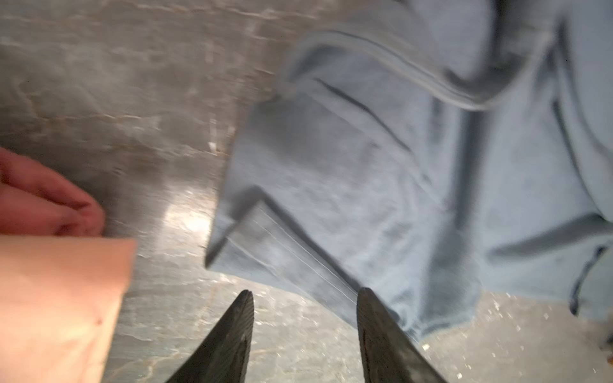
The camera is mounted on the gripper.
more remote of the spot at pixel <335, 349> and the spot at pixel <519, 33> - the spot at pixel <335, 349>
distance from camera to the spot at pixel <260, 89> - 109 millimeters
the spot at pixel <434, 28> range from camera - 115 millimeters
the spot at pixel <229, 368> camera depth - 73 millimeters
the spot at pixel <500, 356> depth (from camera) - 298 millimeters
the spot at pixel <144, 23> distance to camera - 90 millimeters
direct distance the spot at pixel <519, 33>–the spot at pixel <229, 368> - 206 millimeters
